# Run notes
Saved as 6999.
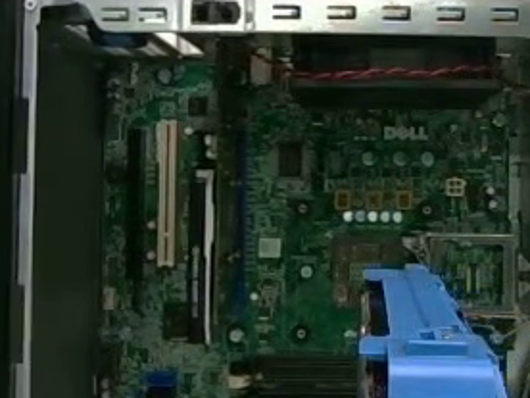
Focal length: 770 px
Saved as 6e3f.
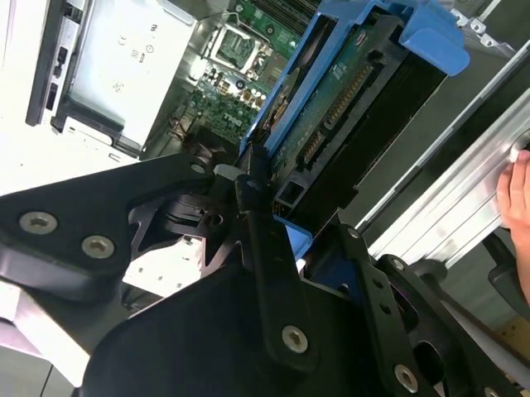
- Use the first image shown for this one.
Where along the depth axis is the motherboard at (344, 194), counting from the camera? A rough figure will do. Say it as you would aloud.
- Forty-five centimetres
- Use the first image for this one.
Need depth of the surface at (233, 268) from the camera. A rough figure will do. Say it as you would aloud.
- Forty-four centimetres
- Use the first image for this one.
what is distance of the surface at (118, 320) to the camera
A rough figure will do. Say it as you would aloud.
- Forty-eight centimetres
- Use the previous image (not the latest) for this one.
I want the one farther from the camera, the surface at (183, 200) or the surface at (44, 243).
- The surface at (183, 200)
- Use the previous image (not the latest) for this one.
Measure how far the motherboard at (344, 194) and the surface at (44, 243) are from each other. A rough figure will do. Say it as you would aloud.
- Eighteen centimetres
